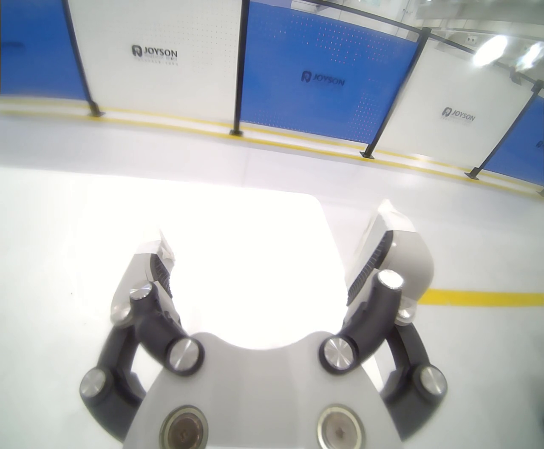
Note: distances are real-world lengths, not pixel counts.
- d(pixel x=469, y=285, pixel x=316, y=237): 166.2 cm
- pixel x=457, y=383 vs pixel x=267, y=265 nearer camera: pixel x=267, y=265
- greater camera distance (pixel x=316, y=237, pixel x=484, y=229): pixel x=484, y=229
